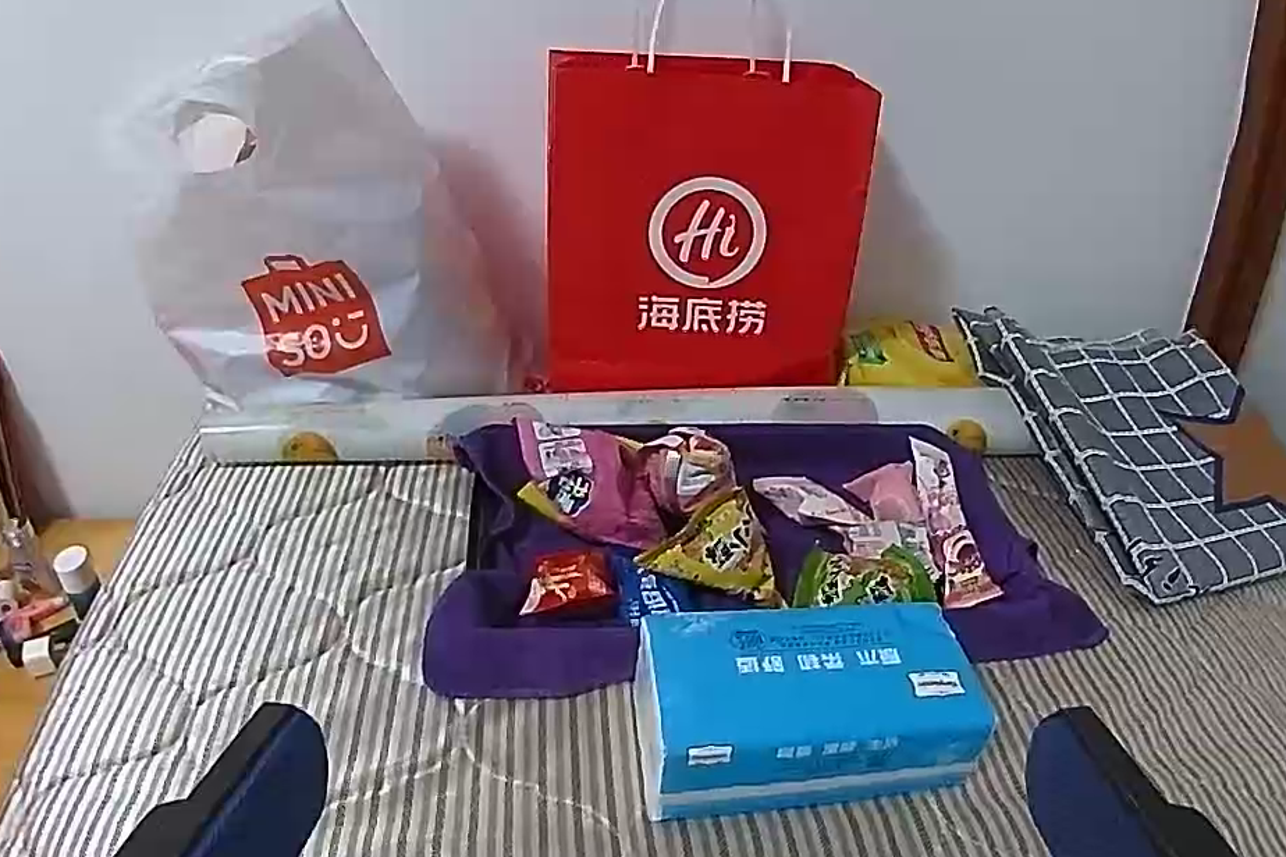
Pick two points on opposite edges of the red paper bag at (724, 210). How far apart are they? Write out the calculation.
Actual size ~ 22.7 cm
Edge pixels: (547, 210), (863, 210)
Size in the image = 863 - 547 = 316 px
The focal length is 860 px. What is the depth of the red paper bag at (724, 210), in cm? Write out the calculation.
Depth = focal length * actual size / size in the image = 860 * 22.7 / 316 = 61.8 cm
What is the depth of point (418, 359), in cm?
58.7
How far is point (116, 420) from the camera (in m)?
0.729
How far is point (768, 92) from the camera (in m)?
0.541
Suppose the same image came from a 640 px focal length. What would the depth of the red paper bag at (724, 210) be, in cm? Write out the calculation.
Depth = focal length * actual size / size in the image = 640 * 22.7 / 316 = 46.0 cm
